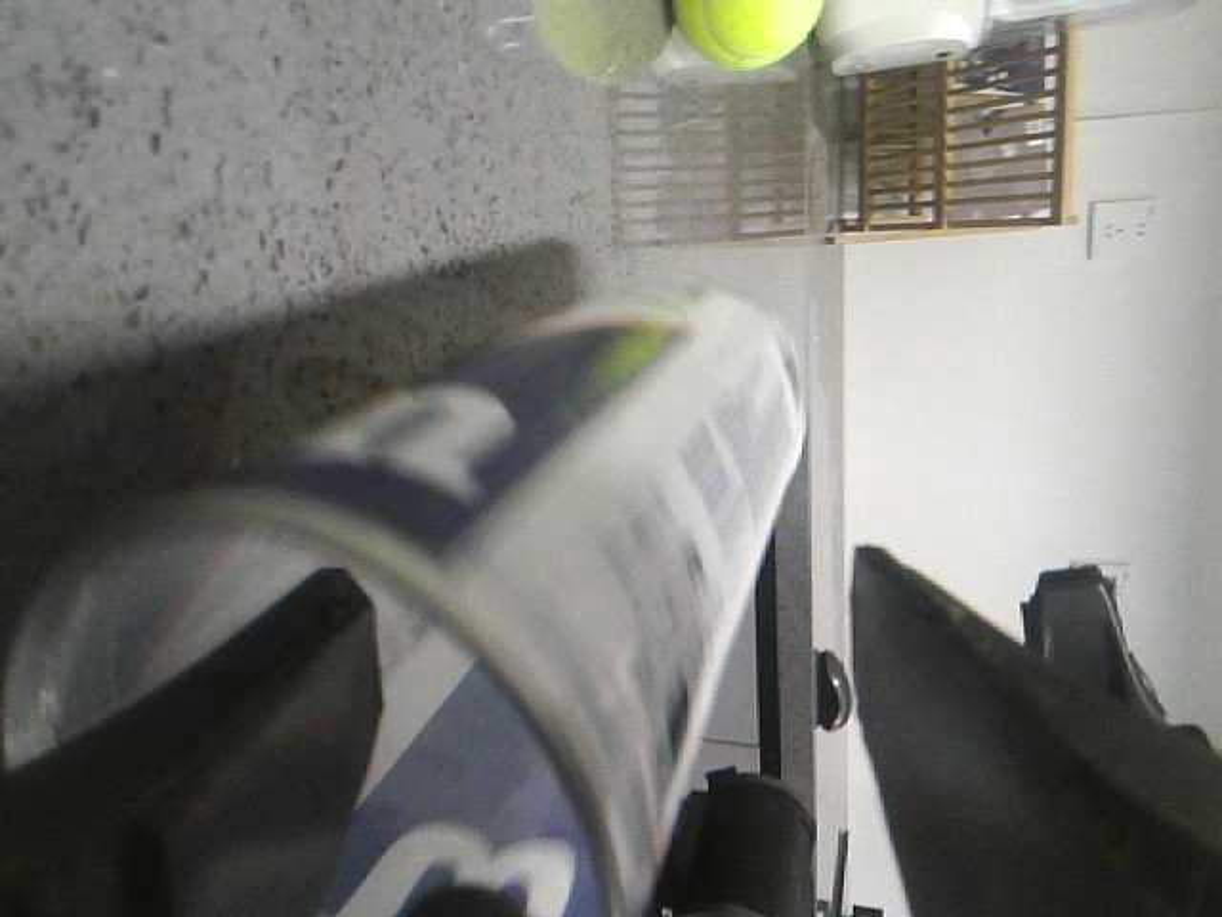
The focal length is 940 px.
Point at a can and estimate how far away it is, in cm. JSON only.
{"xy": [548, 516], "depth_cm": 12.3}
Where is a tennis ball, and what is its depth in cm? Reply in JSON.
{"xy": [736, 33], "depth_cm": 37.1}
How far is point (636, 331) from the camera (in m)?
0.21
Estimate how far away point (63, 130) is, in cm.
10.8
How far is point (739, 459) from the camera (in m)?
0.18
